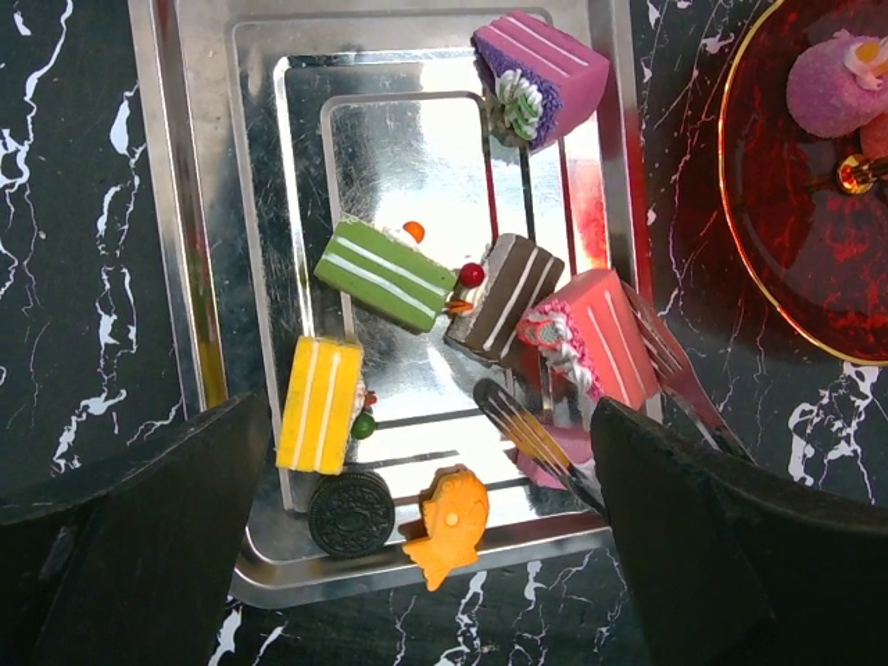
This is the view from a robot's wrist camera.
The gripper's remaining advance to be level with the yellow sweet at (325, 375) is 70 millimeters.
From where the picture was taken, the pink block sweet at (584, 329) is about 240 millimeters away.
Relative to my fingers, the yellow sweet at (325, 375) is on my left.
The silver tray at (292, 117) lies to the gripper's left.
Relative to the jaws, the side-to-side position of the pink block sweet at (584, 329) is 69 millimeters to the right.
